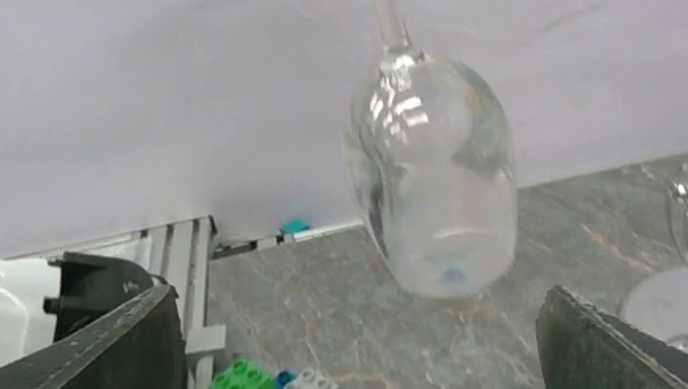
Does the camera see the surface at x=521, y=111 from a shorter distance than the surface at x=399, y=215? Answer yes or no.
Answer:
no
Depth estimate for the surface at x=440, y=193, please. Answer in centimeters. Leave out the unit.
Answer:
24.8
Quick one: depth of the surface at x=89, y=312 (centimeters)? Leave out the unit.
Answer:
41.5
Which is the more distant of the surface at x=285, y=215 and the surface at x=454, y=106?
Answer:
surface at x=285, y=215
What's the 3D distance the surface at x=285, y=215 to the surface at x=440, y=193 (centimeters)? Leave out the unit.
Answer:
55.5
